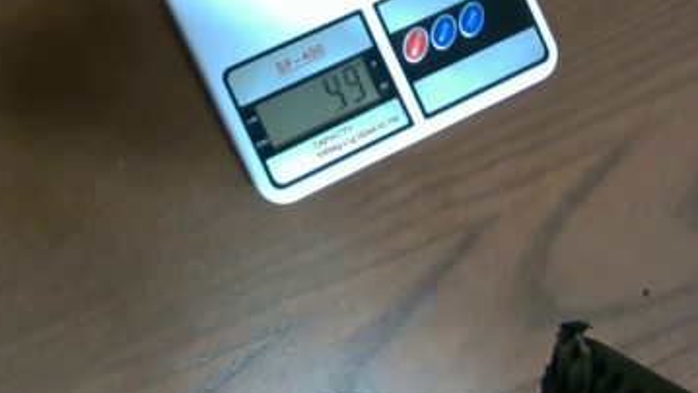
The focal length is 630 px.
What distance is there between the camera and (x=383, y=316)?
284 millimetres

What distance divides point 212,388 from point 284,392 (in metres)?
0.030

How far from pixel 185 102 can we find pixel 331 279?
0.331 ft

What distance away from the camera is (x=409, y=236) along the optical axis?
0.290 m

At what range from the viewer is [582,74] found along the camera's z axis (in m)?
0.317

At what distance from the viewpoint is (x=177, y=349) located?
263 mm

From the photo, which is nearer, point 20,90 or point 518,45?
point 20,90

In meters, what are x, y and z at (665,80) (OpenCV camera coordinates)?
(0.152, -0.057, 0.327)

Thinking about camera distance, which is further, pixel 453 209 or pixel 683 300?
pixel 683 300

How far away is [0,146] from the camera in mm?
253

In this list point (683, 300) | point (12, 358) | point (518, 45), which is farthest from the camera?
point (683, 300)

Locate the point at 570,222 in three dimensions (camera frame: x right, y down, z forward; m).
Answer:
(0.100, 0.011, 0.308)

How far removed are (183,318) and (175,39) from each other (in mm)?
123

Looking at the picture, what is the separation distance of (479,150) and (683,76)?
11.3 cm

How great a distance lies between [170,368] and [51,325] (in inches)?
2.07

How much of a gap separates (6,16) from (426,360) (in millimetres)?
240

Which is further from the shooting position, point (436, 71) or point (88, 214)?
point (436, 71)

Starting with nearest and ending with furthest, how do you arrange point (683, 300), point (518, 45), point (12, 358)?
point (12, 358), point (518, 45), point (683, 300)

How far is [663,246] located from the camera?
318mm

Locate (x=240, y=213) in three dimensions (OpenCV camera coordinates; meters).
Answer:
(-0.048, 0.007, 0.274)

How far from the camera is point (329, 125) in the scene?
270 millimetres

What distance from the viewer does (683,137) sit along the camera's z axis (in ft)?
1.069

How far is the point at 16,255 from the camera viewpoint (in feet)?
0.823
